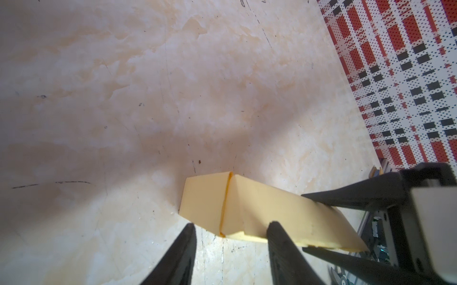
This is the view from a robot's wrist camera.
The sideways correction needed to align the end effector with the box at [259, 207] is 2.0 cm right.
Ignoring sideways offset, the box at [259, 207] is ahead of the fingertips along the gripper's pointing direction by 1.7 cm.
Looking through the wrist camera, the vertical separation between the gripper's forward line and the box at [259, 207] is 0.1 cm up.
